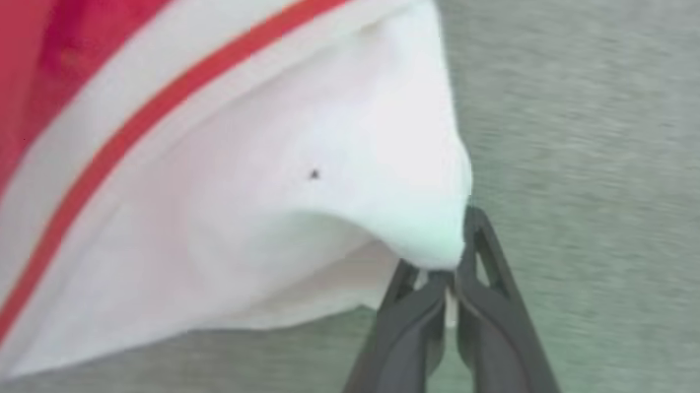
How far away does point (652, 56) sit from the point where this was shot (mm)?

Maybe 129mm.

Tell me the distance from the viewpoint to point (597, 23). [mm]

It's 128mm away.

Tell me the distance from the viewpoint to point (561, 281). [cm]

Around 14cm.

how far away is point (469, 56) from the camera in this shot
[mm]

Depth: 128mm.

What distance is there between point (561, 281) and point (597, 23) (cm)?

It comes to 8cm.

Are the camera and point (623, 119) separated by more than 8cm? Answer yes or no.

Yes.

